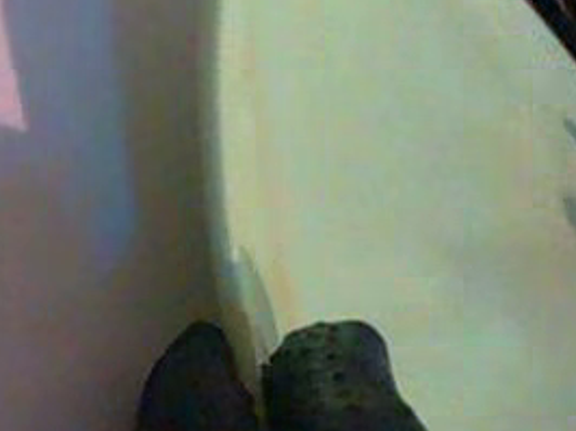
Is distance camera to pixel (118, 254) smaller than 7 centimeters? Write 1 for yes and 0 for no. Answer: 0
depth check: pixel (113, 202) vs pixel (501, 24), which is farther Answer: Pixel (501, 24)
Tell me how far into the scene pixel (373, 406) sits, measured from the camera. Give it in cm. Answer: 7.5 centimeters
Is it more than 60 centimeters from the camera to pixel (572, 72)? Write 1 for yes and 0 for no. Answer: 0
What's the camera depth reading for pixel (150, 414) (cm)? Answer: 7.5 centimeters
